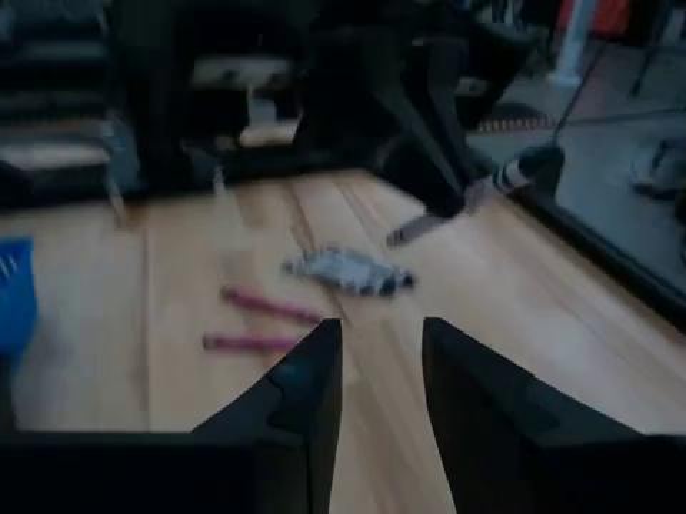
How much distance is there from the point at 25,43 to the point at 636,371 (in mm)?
991

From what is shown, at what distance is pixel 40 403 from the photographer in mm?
284

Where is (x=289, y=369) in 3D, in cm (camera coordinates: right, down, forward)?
(-0.9, 1.9, 7.8)

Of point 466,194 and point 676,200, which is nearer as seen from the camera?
point 466,194

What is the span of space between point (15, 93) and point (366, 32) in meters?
0.836

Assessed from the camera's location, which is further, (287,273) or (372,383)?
(287,273)

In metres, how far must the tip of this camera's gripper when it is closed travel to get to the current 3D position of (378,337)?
0.238

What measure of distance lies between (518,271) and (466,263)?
1.77 inches

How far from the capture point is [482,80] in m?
0.257

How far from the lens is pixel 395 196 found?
0.525m

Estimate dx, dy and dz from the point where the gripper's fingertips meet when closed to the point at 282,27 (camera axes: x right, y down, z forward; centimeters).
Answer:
(-3.1, -10.3, 6.0)

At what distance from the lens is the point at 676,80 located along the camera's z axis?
372.2cm

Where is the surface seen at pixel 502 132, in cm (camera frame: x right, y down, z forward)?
(101.7, -79.9, 298.3)

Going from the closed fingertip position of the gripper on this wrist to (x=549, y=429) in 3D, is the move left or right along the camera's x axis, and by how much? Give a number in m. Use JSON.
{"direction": "right", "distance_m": 0.018}

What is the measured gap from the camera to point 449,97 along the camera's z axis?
205 mm

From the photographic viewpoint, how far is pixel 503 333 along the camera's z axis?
35.2 cm

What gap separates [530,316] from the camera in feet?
1.207

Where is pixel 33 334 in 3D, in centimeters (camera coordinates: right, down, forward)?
(-22.5, 5.7, 33.1)

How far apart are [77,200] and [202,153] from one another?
0.139 m

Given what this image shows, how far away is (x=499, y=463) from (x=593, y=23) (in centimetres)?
478.3

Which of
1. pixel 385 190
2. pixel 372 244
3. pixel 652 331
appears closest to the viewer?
pixel 652 331

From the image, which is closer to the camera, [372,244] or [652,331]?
[652,331]

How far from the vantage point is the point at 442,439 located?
0.294 ft

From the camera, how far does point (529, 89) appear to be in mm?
3757

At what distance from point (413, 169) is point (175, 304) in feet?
0.812

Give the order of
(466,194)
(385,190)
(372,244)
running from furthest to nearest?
(385,190) → (372,244) → (466,194)

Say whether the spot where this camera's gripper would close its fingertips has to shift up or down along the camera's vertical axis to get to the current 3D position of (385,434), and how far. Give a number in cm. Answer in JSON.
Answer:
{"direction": "down", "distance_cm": 8.7}
